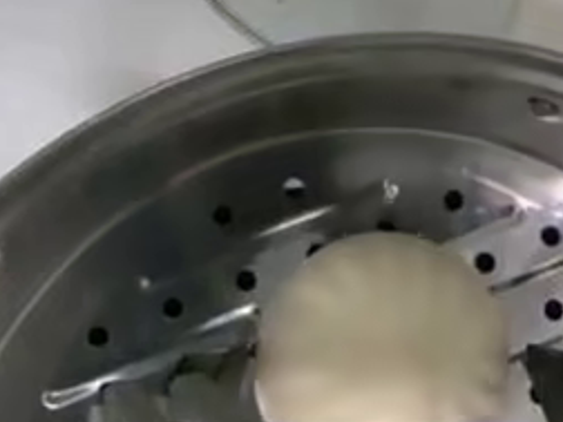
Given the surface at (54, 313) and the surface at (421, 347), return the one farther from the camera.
the surface at (54, 313)
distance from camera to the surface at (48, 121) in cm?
41.0cm
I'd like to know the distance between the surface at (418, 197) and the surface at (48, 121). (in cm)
24.6cm
